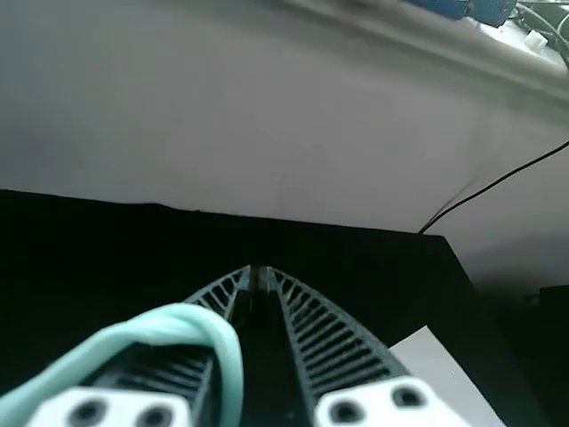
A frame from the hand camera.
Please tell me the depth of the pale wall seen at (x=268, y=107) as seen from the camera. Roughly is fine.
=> 38 centimetres
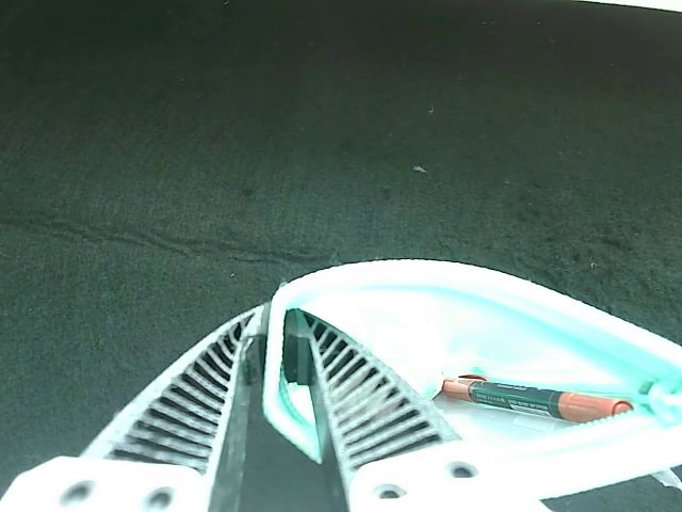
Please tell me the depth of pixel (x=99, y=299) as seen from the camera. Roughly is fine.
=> 36 centimetres
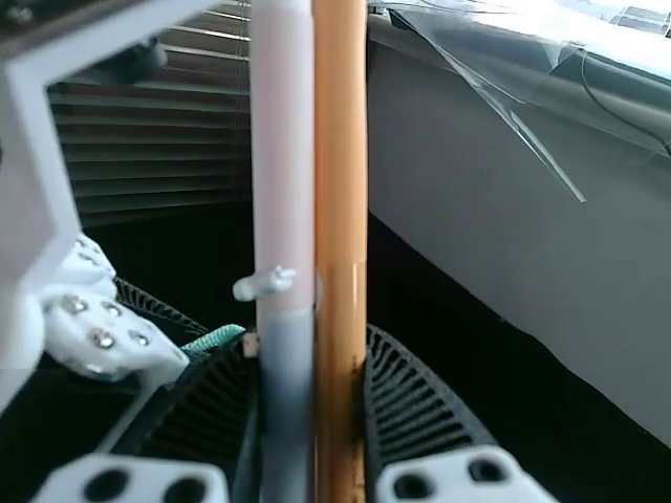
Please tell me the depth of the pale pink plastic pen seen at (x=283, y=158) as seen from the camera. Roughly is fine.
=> 10 centimetres
